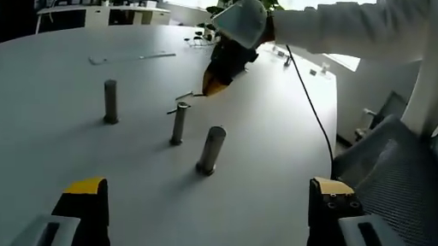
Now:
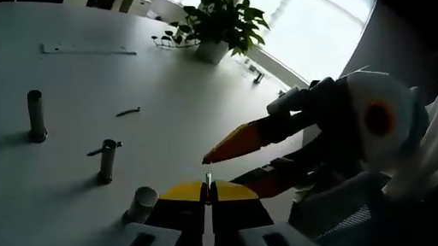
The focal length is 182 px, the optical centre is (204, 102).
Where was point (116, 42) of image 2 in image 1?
[154, 48]
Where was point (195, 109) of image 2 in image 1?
[238, 89]
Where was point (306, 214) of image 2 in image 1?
[349, 162]
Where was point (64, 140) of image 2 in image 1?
[136, 119]
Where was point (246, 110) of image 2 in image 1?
[282, 87]
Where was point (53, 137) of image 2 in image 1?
[125, 118]
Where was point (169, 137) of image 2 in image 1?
[222, 109]
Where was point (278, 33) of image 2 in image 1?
hidden
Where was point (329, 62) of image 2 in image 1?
hidden
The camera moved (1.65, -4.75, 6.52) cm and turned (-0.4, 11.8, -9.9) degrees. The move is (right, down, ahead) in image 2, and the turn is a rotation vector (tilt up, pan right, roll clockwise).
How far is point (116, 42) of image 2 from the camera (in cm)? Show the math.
Match in image 1: (154, 48)
Lens distortion: too large to triangulate
Estimated depth ≈ 52.0 cm
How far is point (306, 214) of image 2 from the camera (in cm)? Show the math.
Match in image 1: (349, 162)
Lens distortion: too large to triangulate
Estimated depth ≈ 24.9 cm
